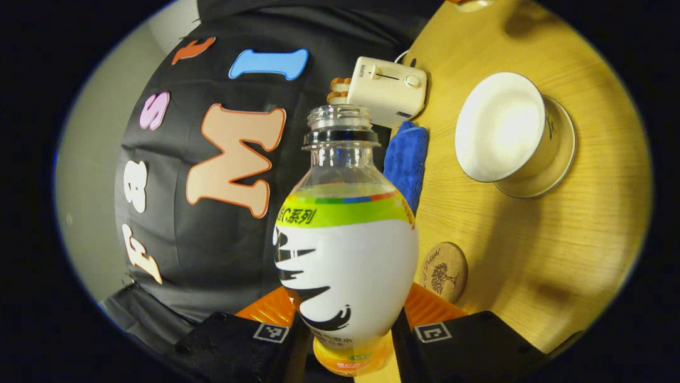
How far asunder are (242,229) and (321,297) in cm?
57.9

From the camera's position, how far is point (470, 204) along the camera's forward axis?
0.173m

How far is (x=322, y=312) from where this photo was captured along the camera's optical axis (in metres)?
0.070

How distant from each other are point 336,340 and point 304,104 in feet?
2.028

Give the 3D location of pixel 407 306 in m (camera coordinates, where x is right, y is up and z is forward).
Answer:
(0.035, -0.070, 0.087)

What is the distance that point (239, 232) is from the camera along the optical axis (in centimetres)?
56.1

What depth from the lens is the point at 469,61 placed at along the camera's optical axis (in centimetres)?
18.9

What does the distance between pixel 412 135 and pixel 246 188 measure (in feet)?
1.547

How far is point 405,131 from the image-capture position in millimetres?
336

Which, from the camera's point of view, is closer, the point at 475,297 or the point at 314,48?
the point at 475,297

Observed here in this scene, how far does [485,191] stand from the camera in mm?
155

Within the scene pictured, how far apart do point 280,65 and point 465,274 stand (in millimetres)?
747

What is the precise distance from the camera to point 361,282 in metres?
0.068

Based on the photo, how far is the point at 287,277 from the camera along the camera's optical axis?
0.074 m

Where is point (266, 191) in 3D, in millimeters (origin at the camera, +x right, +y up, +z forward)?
(-214, 1, 558)

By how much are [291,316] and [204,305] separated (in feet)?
2.729

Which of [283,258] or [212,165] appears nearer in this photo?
[283,258]

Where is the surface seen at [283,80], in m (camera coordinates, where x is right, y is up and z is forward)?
(-0.186, 0.399, 0.535)

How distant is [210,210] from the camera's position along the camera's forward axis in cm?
54.3

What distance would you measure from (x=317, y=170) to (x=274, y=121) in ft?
1.760

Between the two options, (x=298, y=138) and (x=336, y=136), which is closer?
(x=336, y=136)

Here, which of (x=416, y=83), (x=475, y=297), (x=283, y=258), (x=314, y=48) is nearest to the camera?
(x=283, y=258)

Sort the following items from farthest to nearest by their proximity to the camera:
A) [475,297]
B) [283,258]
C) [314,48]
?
[314,48]
[475,297]
[283,258]
